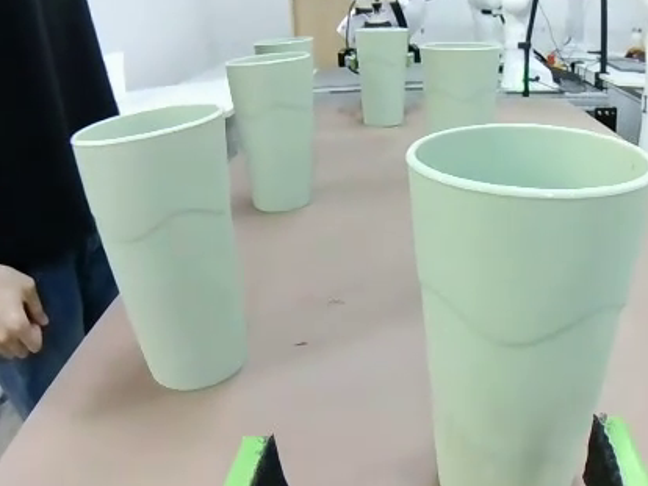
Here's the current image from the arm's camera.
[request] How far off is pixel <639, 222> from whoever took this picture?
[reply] 15.9 cm.
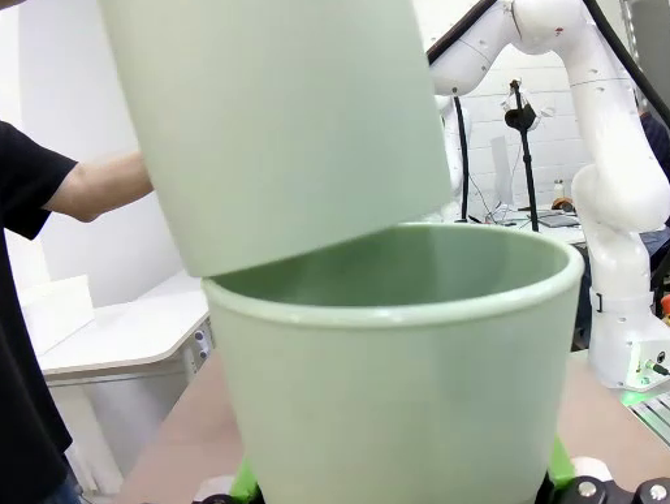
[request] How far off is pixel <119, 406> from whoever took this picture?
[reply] 194.1 cm.
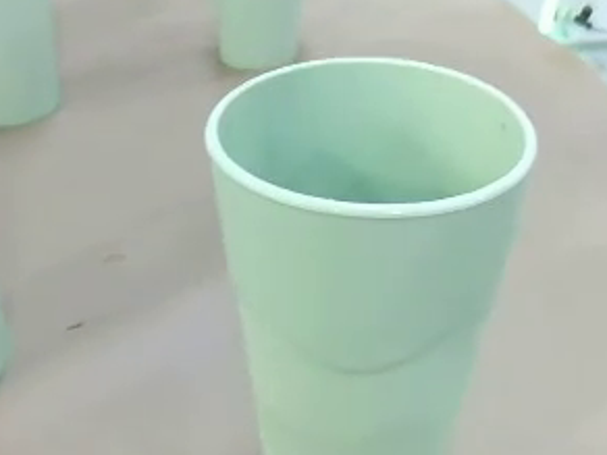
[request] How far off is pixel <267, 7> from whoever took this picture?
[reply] 58.9 cm.
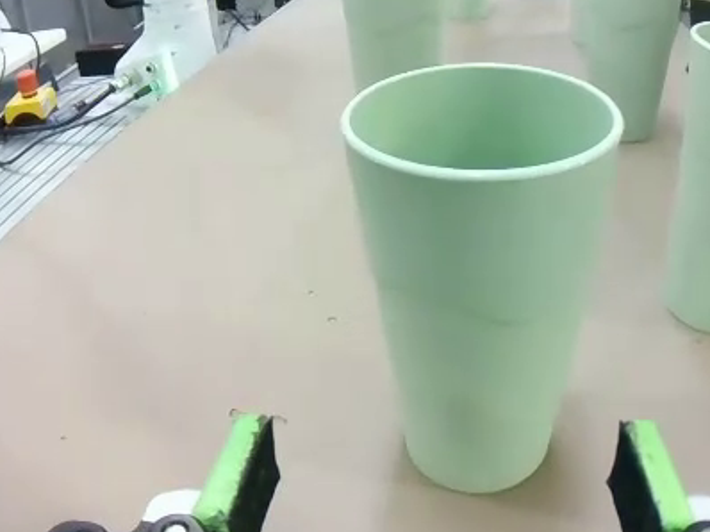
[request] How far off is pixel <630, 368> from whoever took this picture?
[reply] 31.8 cm.
